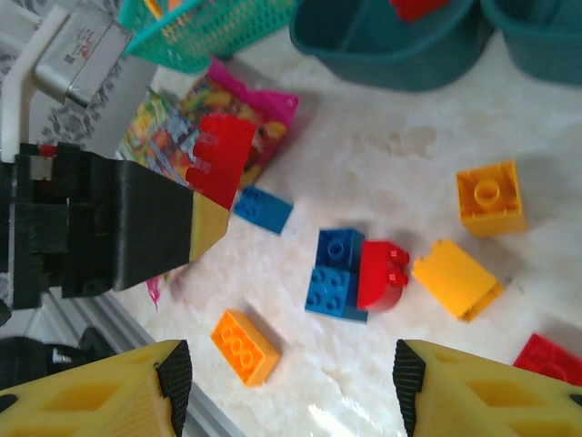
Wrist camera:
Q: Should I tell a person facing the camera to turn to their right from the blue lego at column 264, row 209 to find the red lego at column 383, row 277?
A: No
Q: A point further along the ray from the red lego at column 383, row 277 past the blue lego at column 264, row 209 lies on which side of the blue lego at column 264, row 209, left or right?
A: Left
